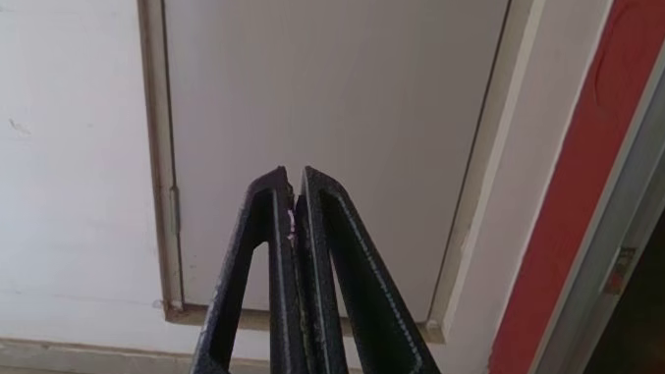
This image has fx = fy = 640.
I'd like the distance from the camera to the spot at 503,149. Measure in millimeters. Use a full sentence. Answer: The estimated depth of the spot at 503,149 from the camera is 1077 millimeters.
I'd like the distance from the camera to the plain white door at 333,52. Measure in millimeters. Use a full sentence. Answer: The estimated depth of the plain white door at 333,52 from the camera is 1020 millimeters.
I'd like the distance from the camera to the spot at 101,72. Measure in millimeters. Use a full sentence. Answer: The estimated depth of the spot at 101,72 from the camera is 1004 millimeters.
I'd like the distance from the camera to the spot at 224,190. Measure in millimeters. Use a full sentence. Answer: The estimated depth of the spot at 224,190 from the camera is 1169 millimeters.
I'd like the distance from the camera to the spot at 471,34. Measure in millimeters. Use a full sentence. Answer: The estimated depth of the spot at 471,34 from the camera is 1008 millimeters.
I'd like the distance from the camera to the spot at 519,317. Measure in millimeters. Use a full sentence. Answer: The estimated depth of the spot at 519,317 from the camera is 1190 millimeters.
